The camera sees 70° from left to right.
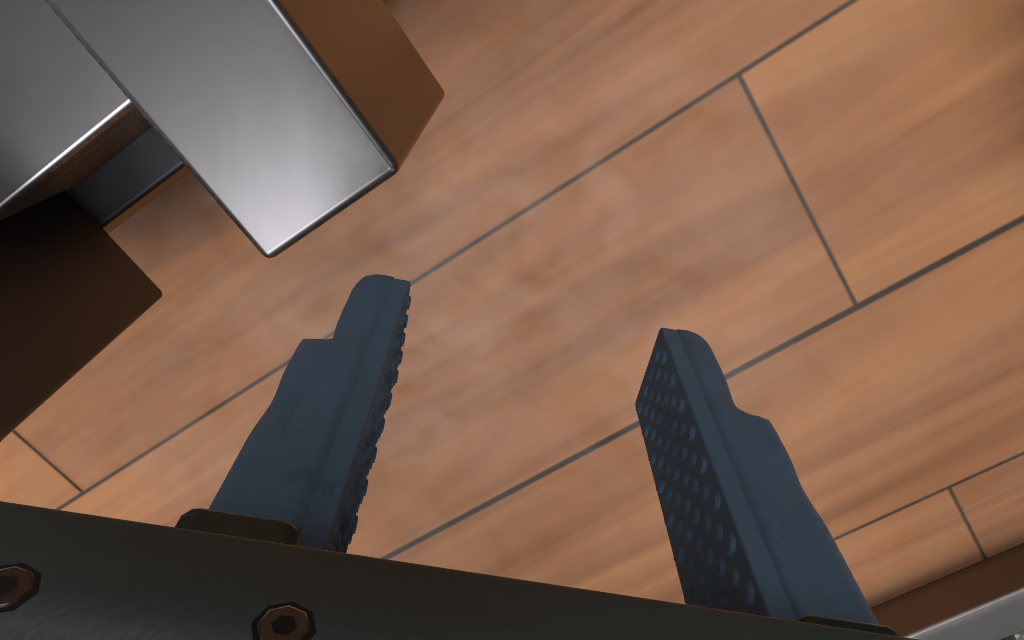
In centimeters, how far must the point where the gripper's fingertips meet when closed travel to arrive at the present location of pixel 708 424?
4.5

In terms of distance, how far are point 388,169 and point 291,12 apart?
0.106 ft

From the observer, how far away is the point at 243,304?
12.93 inches

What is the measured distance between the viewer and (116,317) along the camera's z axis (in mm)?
235

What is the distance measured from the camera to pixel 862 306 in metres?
0.327

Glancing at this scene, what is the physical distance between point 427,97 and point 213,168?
0.077 meters

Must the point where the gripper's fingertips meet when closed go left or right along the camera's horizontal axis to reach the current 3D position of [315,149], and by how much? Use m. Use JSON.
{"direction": "left", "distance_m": 0.041}

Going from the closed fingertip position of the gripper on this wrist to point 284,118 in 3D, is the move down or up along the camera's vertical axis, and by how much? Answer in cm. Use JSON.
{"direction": "up", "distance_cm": 4.3}

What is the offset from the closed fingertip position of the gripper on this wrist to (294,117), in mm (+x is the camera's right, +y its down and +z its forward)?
(-44, -43, -16)

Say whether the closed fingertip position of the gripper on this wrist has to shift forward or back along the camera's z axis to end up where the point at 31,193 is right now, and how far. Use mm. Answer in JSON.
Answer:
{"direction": "forward", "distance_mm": 47}

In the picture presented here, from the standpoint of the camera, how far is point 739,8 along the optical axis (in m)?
0.275

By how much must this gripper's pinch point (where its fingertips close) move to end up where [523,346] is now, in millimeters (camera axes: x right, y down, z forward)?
(2, 7, 184)

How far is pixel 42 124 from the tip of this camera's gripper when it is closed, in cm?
13.8

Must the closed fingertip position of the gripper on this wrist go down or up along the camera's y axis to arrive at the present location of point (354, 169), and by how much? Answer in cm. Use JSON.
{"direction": "up", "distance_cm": 3.4}

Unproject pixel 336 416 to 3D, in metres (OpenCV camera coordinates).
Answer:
(-0.024, 0.013, 0.101)

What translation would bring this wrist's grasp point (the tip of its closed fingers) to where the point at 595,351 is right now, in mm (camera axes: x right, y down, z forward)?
(35, 9, 185)

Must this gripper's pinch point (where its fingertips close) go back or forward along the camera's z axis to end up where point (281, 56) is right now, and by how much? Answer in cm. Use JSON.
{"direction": "back", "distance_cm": 2.0}

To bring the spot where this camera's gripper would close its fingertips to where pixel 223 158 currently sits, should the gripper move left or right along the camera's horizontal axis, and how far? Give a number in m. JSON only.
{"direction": "left", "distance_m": 0.059}

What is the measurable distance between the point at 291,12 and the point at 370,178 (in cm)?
3.2

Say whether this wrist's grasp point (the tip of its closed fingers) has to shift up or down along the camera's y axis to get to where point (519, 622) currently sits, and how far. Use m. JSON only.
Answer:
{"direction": "down", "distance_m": 0.020}
